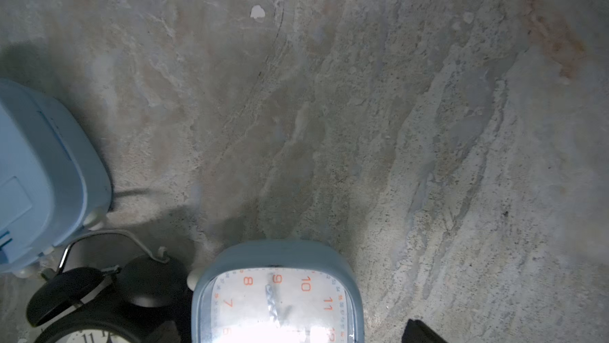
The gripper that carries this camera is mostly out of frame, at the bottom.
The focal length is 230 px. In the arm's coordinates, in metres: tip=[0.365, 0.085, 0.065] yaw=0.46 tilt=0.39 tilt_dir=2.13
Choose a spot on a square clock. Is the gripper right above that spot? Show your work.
Square clock: at (277, 327)
Spot straight below the gripper: (290, 301)
Offset right in the image ≈ -0.006 m
Offset up in the image ≈ -0.015 m
Image right, in the arm's axes = (cos(yaw), sin(yaw)) = (cos(0.46), sin(0.46)) = (0.896, 0.444)
Image up, in the arm's axes = (-sin(yaw), cos(yaw)) = (-0.444, 0.896)
Move = offset right × image right + offset up × image up = -0.006 × (0.896, 0.444) + (-0.015) × (-0.444, 0.896) = (0.001, -0.016) m
Target = tip + move = (0.365, 0.085) + (0.001, -0.016) = (0.366, 0.069) m
Length of the move = √(0.001² + (-0.016)²) = 0.016 m
Lined up (within 0.02 m)? 0.016 < 0.02, so yes
